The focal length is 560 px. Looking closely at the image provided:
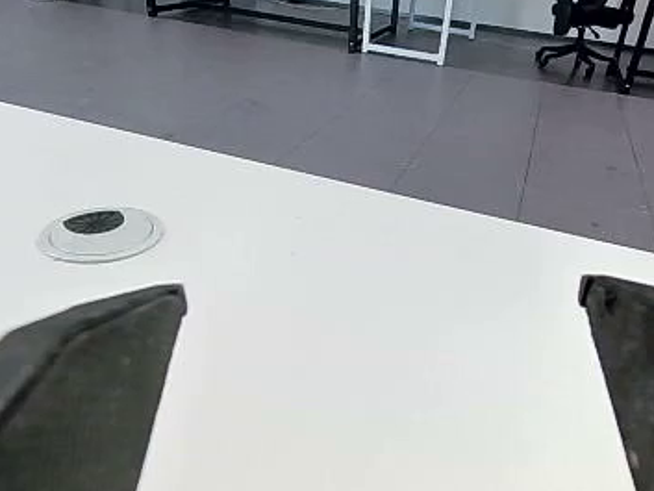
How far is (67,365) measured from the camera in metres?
0.071

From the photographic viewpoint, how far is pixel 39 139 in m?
0.439

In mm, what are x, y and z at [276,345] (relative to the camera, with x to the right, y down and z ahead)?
(-21, 44, 253)

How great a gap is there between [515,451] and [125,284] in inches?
7.86

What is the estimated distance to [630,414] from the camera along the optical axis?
0.079 meters

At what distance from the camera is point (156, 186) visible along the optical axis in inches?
15.01

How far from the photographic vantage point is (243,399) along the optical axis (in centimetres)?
22.9

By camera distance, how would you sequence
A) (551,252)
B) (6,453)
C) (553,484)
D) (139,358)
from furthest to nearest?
(551,252)
(553,484)
(139,358)
(6,453)

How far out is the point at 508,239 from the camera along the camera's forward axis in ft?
1.114

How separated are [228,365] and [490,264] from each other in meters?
0.156

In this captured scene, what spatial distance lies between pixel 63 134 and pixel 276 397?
1.041 feet

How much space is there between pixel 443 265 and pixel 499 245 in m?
0.047

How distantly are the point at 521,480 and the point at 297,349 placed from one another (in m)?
0.107

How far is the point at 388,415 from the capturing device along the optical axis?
22.1 centimetres

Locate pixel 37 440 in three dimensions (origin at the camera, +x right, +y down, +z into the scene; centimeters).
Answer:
(-3.1, 2.1, 6.6)

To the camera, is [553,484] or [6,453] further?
[553,484]

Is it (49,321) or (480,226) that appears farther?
(480,226)

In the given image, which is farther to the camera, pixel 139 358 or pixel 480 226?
pixel 480 226

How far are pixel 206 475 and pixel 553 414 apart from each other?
0.135 m

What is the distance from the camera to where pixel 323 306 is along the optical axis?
0.276 metres

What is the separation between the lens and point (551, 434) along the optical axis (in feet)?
0.700

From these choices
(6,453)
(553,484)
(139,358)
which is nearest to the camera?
(6,453)

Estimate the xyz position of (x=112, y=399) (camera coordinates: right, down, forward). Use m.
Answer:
(-0.029, 0.021, 0.081)
